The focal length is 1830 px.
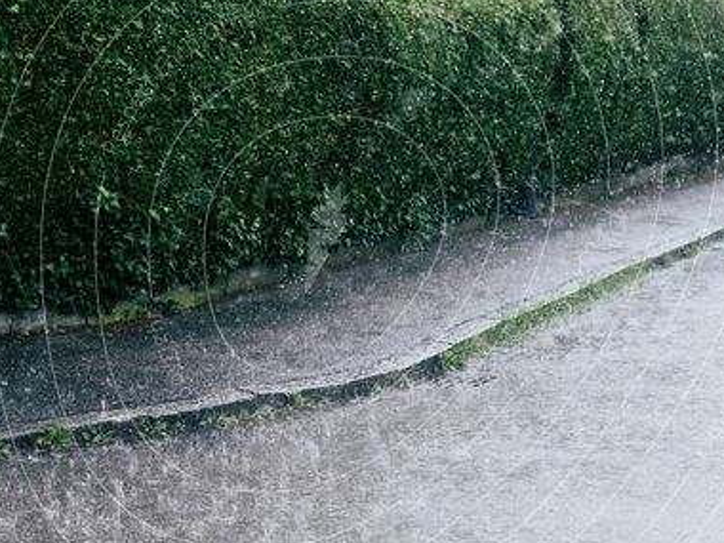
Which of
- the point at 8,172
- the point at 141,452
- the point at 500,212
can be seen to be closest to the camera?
the point at 141,452

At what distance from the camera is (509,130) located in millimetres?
16405

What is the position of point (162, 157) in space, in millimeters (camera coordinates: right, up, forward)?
(-1237, 710, 11344)

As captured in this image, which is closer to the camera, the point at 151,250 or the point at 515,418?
the point at 515,418

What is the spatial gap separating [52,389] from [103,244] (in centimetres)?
200

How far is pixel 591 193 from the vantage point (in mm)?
19252

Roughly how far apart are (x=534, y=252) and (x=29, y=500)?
7887 mm

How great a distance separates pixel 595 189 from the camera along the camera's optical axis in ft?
63.6

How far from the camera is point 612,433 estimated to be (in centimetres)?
868

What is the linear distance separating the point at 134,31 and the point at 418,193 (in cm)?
415

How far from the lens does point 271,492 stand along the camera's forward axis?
7.62 metres

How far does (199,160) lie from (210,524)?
4928 millimetres

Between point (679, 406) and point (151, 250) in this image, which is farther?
point (151, 250)

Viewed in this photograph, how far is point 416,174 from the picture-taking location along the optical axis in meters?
14.7

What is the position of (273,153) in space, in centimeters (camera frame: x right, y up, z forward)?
(-60, 80, 1241)

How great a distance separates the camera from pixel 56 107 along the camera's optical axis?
35.2ft

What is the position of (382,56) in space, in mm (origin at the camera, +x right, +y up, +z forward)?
(150, 1619, 13775)

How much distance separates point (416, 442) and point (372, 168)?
18.4 ft

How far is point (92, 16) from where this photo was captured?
10.9m

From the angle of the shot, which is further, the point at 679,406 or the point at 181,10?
the point at 181,10

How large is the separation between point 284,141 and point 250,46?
0.75m

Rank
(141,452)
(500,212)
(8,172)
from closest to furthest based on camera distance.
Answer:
(141,452), (8,172), (500,212)

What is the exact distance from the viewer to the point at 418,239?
14915mm
